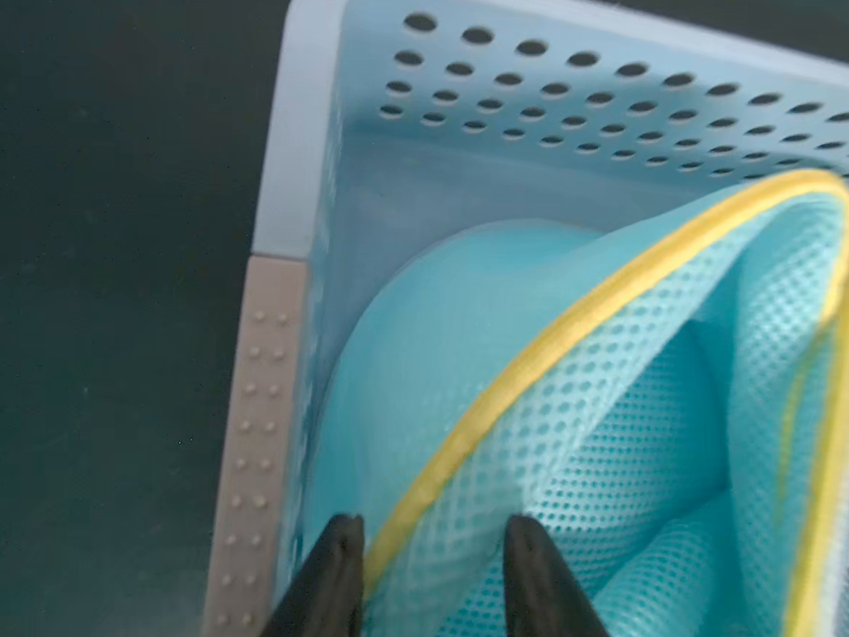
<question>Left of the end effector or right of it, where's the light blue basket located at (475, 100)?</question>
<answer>The light blue basket located at (475, 100)? right.</answer>
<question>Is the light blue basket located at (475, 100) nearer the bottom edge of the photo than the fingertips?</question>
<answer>No.</answer>
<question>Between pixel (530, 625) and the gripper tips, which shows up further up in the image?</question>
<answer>In the image, the gripper tips appear further up.</answer>
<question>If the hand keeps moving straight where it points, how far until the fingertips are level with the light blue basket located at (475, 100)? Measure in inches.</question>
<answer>Around 3.8 in to go.</answer>
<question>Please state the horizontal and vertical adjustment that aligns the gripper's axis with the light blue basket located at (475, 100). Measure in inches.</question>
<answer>Move 0.5 in to the right and 2.4 in up.</answer>
